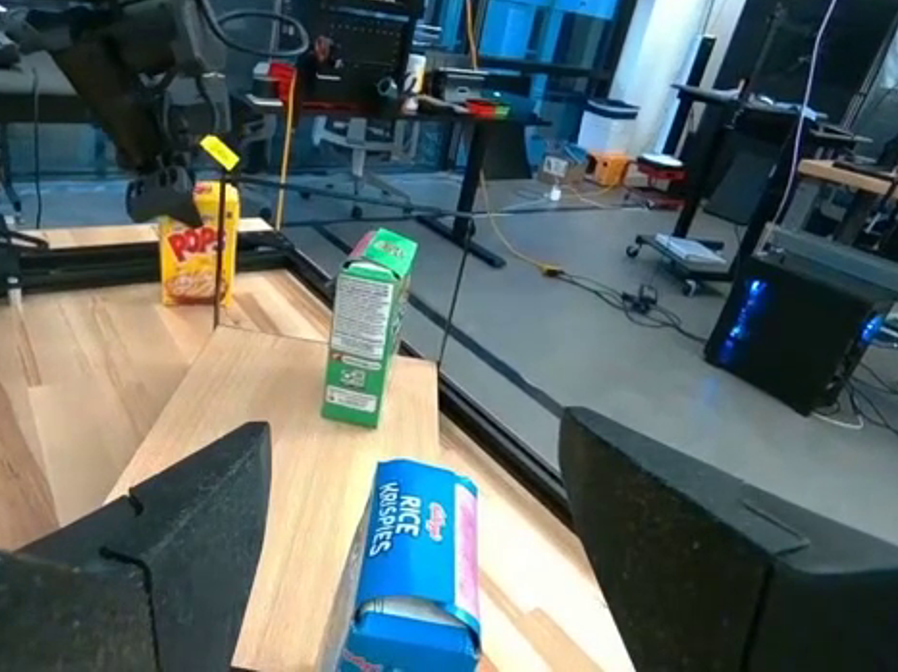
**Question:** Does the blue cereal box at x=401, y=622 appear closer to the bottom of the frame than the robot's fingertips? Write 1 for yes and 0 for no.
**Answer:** 1

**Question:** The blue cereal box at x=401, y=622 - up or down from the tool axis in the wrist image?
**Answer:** down

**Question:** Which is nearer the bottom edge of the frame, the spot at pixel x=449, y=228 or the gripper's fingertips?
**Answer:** the gripper's fingertips

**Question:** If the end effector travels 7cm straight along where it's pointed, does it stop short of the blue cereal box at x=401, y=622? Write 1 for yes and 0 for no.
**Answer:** 0

